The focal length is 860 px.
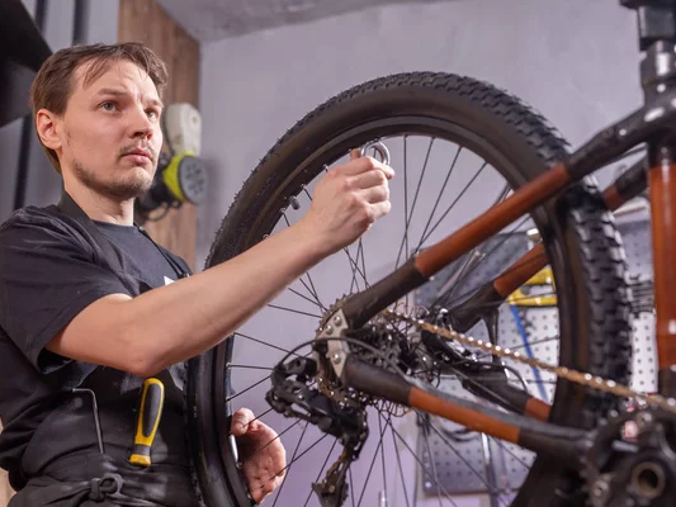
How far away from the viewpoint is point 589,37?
2.79 m

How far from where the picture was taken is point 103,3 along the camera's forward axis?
7.88 ft

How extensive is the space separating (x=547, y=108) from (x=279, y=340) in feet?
3.76

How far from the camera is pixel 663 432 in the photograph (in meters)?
0.64

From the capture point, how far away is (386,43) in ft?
10.1

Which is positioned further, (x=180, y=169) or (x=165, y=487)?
(x=180, y=169)

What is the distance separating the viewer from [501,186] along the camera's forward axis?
2735 mm

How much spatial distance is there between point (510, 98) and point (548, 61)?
81.8 inches

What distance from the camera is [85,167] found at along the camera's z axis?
1206 mm

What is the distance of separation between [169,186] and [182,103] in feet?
1.40

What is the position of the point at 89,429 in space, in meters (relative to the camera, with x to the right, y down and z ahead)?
(-0.29, 0.21, 1.01)

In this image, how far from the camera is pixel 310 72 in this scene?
3.14 m

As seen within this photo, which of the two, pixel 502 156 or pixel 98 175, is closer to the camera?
pixel 502 156

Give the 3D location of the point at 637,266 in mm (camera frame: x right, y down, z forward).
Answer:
(791, 35, 2278)

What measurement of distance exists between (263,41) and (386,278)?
102 inches

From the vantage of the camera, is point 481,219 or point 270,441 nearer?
point 481,219

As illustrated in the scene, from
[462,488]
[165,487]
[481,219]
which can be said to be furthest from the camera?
[462,488]

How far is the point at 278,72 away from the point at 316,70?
0.16m

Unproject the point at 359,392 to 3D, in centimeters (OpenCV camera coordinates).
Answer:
(2, 14, 86)

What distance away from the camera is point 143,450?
3.30 ft

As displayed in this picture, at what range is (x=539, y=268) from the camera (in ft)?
3.16

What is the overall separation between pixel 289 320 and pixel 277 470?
1363 millimetres

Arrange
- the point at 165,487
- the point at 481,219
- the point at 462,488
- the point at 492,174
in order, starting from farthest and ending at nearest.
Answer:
the point at 492,174 → the point at 462,488 → the point at 165,487 → the point at 481,219
